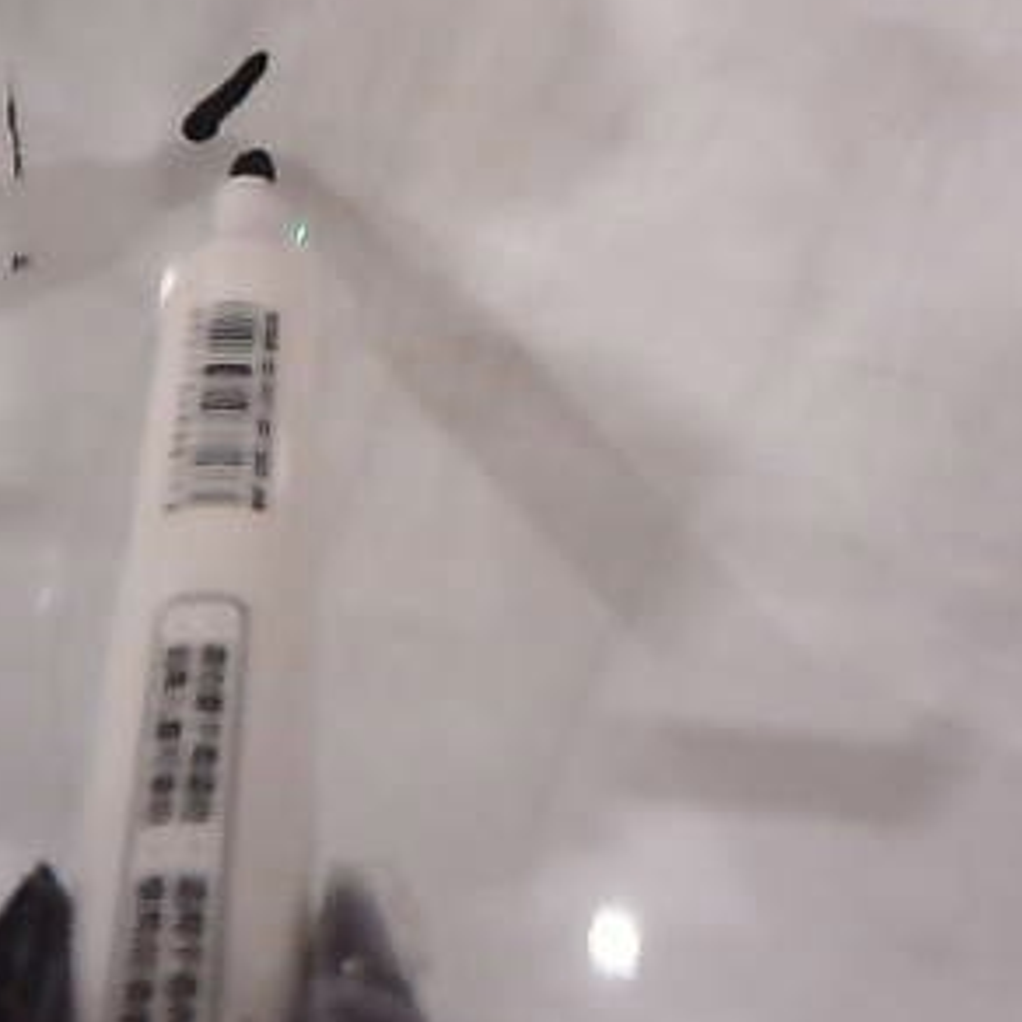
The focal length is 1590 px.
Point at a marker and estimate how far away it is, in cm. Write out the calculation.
Location: (201, 589)
Edges: (111, 649), (310, 653)
Size in the image = √((310 - 111)² + (653 - 649)²) = 199 px
Real size ≈ 1.3 cm
Depth = focal length × real size / size in the image = 1590 × 1.3 / 199 = 10.4 cm
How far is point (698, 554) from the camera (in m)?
0.192
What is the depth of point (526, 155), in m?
0.163
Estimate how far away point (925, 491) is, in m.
0.183
